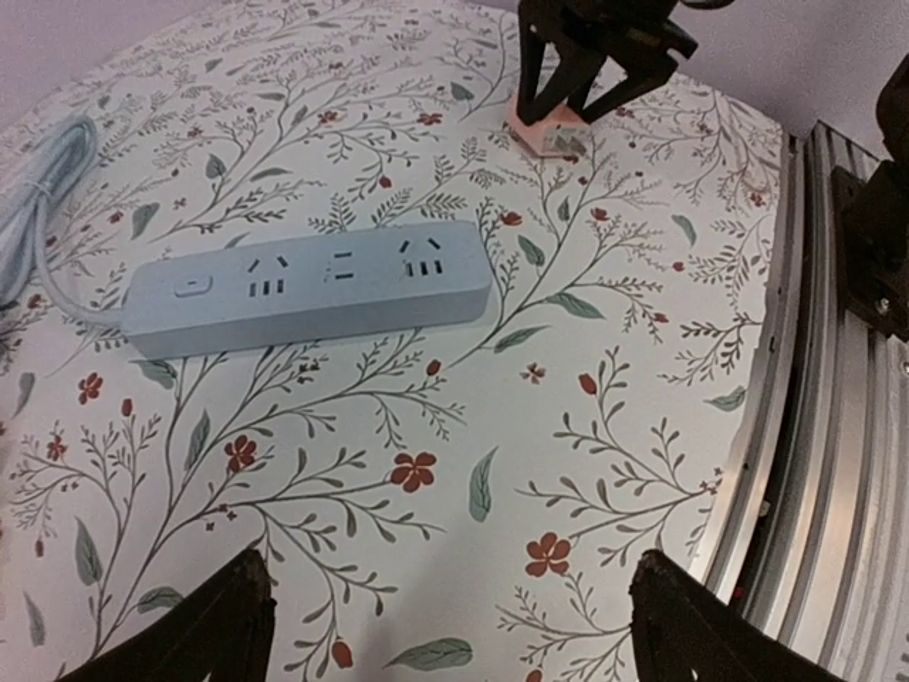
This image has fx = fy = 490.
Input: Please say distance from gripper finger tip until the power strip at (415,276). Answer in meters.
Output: 0.139
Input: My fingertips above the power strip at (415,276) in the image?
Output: no
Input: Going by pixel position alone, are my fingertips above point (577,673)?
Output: yes
